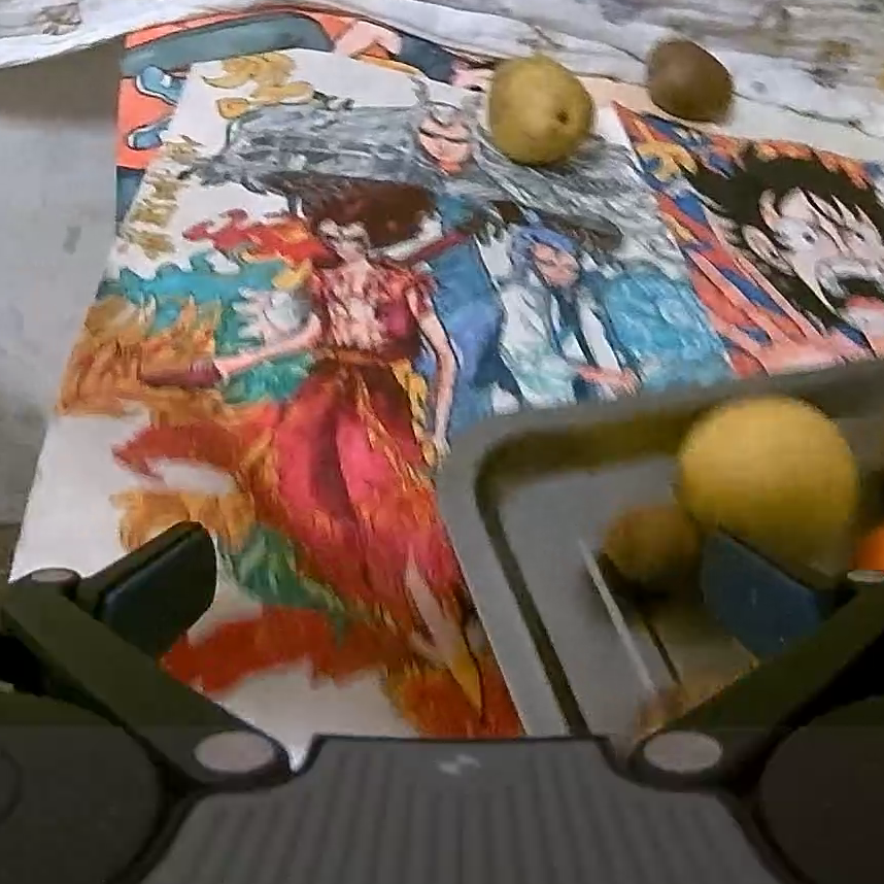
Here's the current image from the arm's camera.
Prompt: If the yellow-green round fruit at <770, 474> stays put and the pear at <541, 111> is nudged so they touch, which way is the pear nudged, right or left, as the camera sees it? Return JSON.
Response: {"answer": "right"}

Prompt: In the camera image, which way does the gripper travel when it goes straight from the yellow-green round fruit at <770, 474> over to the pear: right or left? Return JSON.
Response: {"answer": "left"}

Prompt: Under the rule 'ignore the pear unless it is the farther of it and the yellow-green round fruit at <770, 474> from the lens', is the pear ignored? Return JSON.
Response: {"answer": "no"}

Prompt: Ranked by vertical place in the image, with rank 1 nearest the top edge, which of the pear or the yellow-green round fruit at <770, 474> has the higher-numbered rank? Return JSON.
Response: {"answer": "the yellow-green round fruit"}

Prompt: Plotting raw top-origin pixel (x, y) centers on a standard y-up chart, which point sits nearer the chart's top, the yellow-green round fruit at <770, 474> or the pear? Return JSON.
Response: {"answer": "the yellow-green round fruit"}

